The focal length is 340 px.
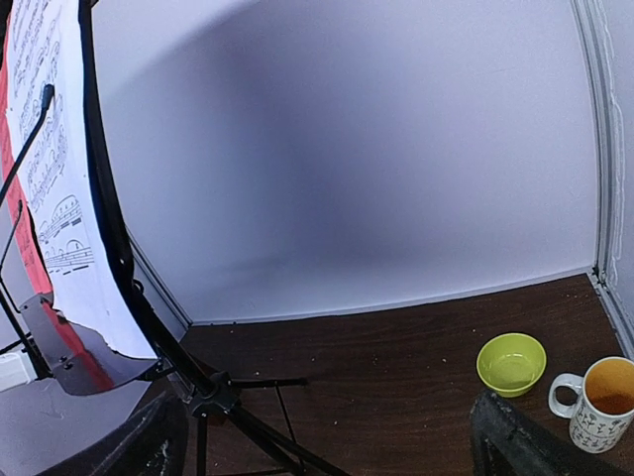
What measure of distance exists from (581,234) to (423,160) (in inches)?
14.70

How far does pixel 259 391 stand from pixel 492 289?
21.69 inches

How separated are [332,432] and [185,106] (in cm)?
70.4

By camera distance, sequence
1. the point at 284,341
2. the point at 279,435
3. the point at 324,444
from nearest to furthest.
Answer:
the point at 279,435, the point at 324,444, the point at 284,341

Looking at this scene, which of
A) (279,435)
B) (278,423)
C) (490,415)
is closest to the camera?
(490,415)

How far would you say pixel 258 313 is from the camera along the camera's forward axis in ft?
3.044

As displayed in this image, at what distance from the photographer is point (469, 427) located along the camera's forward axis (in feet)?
1.393

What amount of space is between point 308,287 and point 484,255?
0.416m

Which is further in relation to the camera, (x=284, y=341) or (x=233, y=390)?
(x=284, y=341)

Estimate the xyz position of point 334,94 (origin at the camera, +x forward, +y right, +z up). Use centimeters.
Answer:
(55.8, 2.1, 24.9)

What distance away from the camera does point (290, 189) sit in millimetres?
684

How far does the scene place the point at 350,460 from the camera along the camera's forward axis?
456mm

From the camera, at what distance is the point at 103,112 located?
708 millimetres

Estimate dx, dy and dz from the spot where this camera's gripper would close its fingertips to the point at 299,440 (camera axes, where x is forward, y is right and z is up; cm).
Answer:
(43.1, -4.2, -31.1)

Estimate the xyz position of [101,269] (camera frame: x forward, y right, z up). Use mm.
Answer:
(106, -82, -12)

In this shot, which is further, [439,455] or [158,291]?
[158,291]

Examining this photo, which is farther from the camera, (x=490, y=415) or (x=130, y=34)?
(x=130, y=34)

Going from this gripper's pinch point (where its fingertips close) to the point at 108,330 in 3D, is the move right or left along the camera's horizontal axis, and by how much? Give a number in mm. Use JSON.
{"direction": "left", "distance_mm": 95}

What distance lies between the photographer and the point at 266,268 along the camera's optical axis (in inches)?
32.13

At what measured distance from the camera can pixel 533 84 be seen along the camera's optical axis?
44.7 centimetres

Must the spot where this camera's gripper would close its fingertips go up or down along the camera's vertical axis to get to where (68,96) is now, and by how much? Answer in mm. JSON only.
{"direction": "up", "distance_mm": 108}

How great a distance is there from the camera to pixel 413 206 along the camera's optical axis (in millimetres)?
630

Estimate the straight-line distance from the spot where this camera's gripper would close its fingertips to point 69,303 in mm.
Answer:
179

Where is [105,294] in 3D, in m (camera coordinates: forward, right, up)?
(0.111, -0.085, -0.023)

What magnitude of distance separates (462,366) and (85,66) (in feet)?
2.051

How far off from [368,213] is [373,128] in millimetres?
173

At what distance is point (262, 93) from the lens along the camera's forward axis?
0.590 metres
